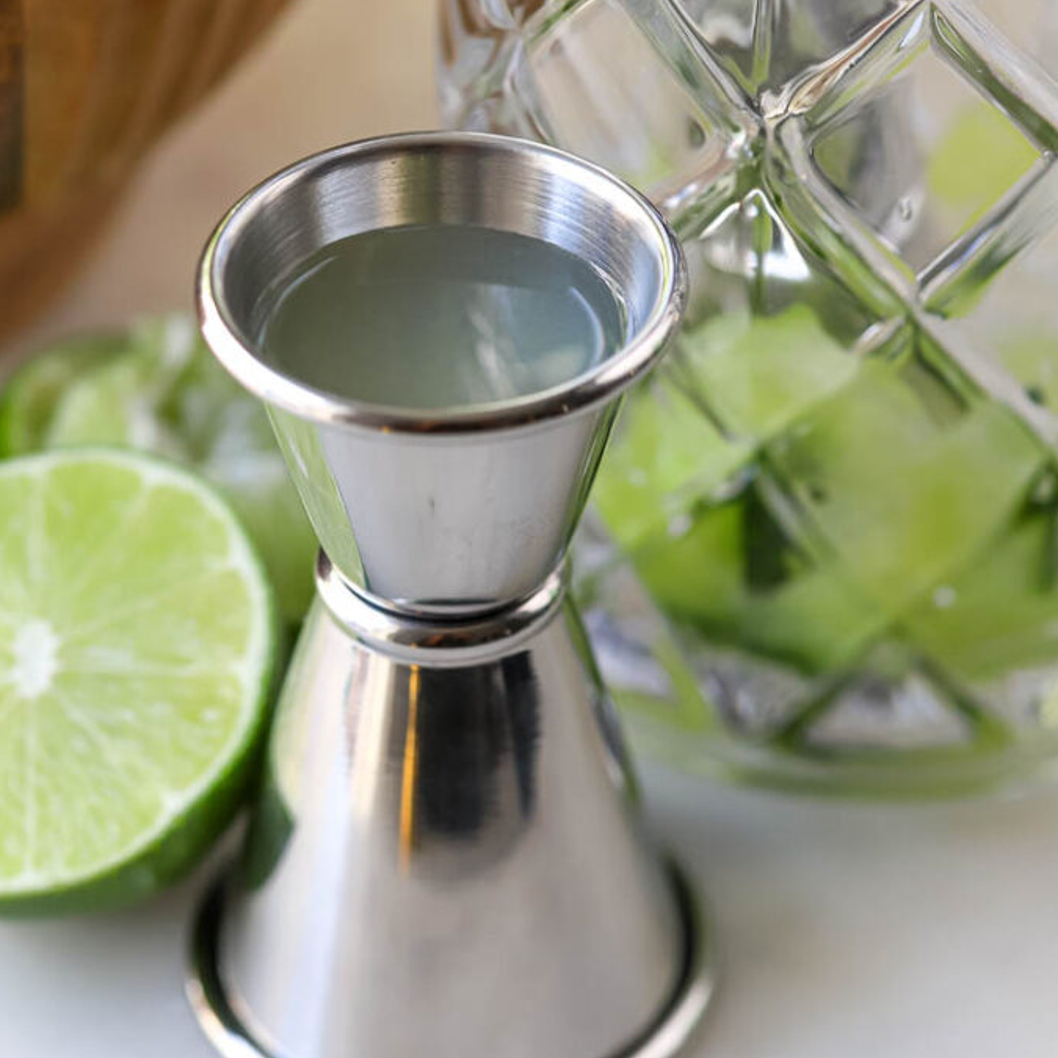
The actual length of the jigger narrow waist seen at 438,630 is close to 0.8 inches.
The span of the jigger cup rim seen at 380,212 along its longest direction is 1.6 inches.
